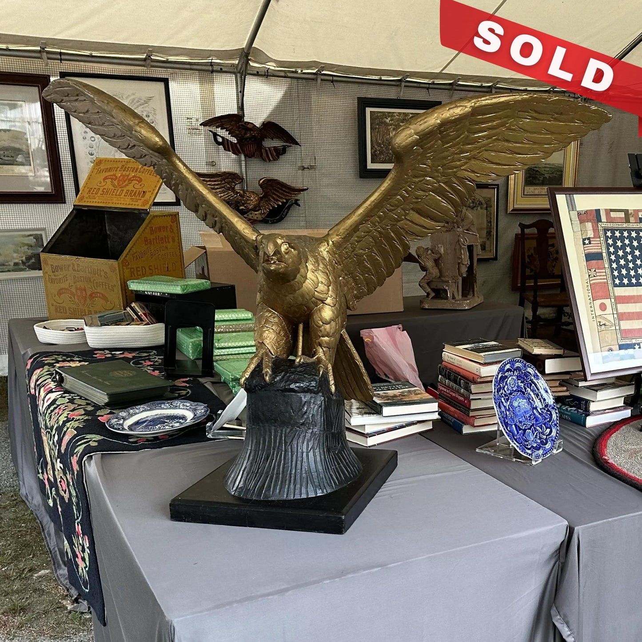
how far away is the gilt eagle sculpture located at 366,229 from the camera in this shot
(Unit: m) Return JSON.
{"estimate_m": 1.5}
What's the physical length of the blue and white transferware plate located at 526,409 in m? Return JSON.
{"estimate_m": 0.2}
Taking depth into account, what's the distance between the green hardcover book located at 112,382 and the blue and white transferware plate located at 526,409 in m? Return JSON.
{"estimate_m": 0.9}
